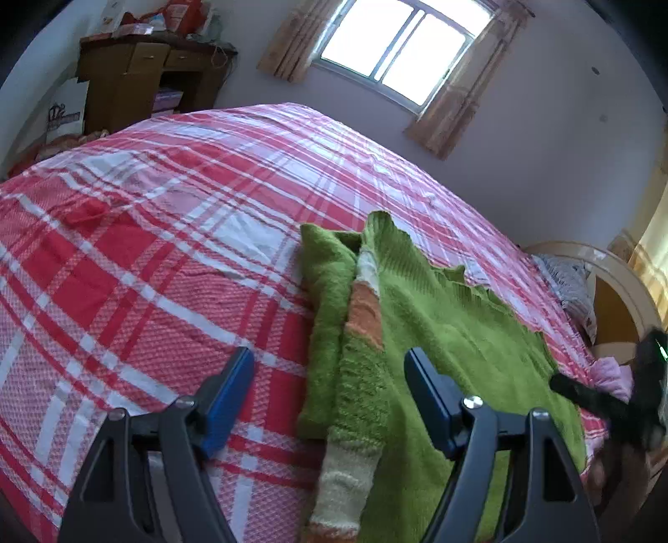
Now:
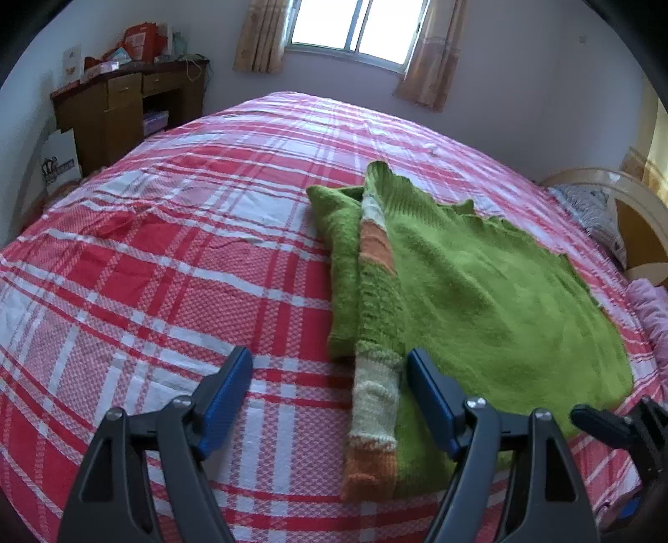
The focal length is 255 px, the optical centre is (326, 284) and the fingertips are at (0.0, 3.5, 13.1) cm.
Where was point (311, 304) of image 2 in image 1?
[282, 366]
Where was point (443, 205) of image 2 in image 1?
[435, 267]
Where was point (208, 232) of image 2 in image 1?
[183, 253]
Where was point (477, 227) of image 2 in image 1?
[464, 298]
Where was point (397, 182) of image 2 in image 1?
[396, 237]
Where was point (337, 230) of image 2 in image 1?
[328, 289]
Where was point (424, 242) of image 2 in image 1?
[416, 312]
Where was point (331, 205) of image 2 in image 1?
[324, 253]
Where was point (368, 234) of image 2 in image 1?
[359, 300]
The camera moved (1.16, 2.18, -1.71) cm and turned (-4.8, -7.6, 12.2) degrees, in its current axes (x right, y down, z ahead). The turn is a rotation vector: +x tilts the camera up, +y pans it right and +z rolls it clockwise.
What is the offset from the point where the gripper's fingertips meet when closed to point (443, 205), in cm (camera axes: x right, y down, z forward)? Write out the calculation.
Same point in image 1: (435, 267)
Lens distortion: too large to triangulate
Estimated depth ~ 26.9 cm
Right of the camera ~ 13.8 cm
Down from the camera ~ -9.4 cm
Offset = (right, down, depth) - fingertips = (13.8, -9.4, 26.9) - (0.0, 3.5, 13.1) = (13.8, -12.9, 13.8) cm
Between the fingers? no
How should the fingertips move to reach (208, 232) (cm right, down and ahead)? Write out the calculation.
Same point in image 1: (183, 253)
Lens distortion: too large to triangulate
Estimated depth ~ 15.8 cm
Right of the camera ~ -8.0 cm
Down from the camera ~ -3.5 cm
Offset = (right, down, depth) - fingertips = (-8.0, -3.5, 15.8) - (0.0, 3.5, 13.1) = (-8.0, -7.0, 2.7) cm
Between the fingers? no
